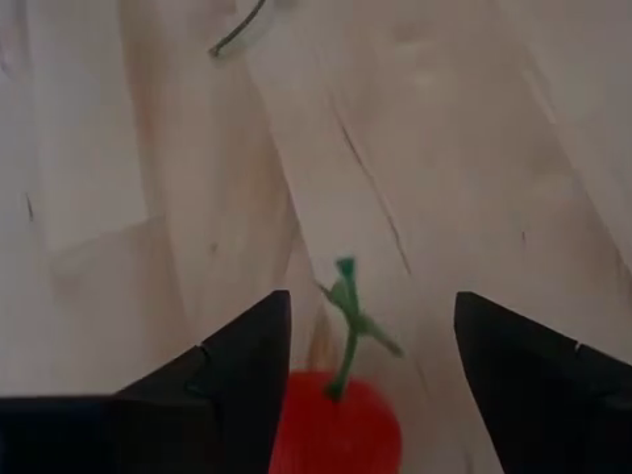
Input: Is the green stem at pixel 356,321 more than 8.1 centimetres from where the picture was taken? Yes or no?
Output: yes
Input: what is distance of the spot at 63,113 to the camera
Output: Its depth is about 18.0 centimetres.
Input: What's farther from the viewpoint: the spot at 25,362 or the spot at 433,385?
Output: The spot at 25,362 sits farther back.
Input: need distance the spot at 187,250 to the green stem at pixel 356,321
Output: Approximately 6.4 centimetres.
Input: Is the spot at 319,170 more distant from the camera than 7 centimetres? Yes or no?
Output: yes
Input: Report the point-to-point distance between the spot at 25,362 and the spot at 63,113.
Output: Straight line: 9.9 centimetres.
